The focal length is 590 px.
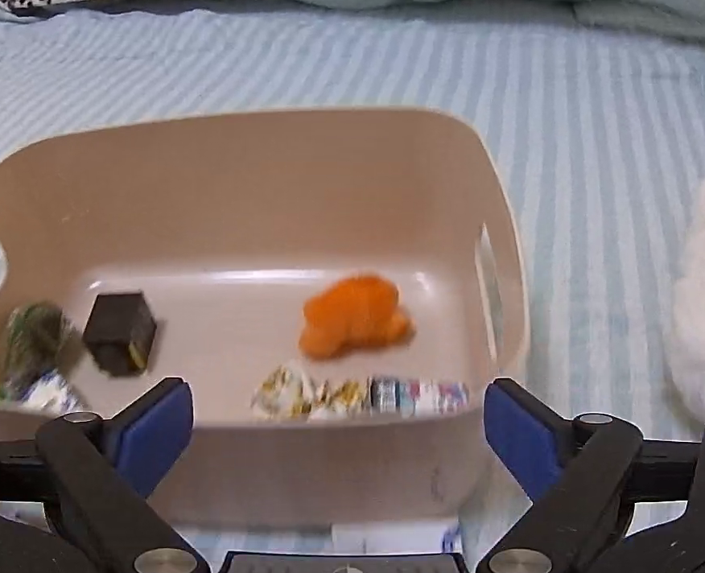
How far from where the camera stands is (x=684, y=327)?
0.255 metres

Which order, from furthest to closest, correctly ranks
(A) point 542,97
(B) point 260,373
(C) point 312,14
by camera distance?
(C) point 312,14 > (A) point 542,97 > (B) point 260,373

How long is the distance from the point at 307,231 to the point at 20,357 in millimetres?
189

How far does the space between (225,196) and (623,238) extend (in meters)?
0.265

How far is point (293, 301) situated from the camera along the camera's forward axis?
0.367 meters

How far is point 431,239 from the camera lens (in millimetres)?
354

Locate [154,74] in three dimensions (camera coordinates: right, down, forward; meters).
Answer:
(-0.222, -0.235, 0.616)

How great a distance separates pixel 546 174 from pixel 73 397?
1.194 feet

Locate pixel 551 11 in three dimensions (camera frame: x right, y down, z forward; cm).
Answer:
(26.0, -35.2, 68.8)

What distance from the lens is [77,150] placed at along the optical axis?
331 millimetres

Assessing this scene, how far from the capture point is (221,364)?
0.339m

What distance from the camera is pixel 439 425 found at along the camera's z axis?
18.3 cm

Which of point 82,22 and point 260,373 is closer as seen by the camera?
point 260,373

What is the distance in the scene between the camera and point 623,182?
16.88 inches

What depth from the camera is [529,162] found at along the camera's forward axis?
45.4 cm

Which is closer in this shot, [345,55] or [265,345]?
[265,345]

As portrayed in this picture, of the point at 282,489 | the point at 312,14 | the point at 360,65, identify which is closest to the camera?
the point at 282,489

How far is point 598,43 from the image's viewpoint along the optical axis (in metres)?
0.623

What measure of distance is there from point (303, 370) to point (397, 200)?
11.1 cm

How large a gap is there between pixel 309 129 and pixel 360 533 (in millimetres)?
211

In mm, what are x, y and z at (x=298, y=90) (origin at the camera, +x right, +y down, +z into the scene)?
(-53, -191, 563)

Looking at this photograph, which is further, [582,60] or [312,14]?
[312,14]

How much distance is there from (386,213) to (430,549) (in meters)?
0.192
